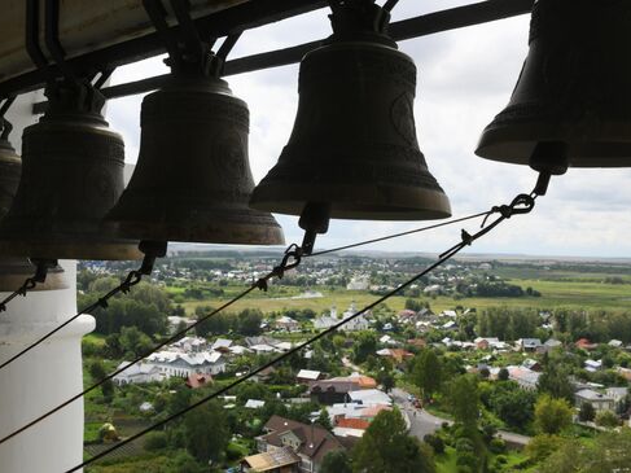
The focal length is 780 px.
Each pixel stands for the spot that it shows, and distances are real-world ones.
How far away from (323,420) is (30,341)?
4.02 feet

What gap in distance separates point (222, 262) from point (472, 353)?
1209 mm

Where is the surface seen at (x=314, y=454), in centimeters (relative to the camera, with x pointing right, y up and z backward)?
(-1, -81, -293)

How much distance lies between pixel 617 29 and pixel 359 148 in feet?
1.51

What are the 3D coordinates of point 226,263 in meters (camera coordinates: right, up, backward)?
(-0.39, -0.12, -3.38)

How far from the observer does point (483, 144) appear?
1.25 metres

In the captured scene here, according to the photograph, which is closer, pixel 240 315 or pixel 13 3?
pixel 13 3

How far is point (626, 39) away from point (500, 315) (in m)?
1.62

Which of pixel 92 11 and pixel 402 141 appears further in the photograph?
pixel 92 11

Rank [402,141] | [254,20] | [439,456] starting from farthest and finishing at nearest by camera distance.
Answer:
[439,456]
[254,20]
[402,141]

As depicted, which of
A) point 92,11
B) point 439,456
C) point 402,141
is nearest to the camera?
point 402,141

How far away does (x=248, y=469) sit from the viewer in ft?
9.35

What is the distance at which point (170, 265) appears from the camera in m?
3.86

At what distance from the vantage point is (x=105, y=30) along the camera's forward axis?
6.70ft

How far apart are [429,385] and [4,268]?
56.3 inches

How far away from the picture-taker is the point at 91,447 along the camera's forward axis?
3772mm

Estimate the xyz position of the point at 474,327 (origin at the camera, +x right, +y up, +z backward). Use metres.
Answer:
(0.55, -0.32, -2.74)

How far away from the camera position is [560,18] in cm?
124

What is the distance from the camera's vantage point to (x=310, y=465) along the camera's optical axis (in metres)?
2.96

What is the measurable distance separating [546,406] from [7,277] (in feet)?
5.67

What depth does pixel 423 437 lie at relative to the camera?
2.83 m

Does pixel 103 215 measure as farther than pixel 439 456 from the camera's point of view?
No

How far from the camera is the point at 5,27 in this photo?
2.39m
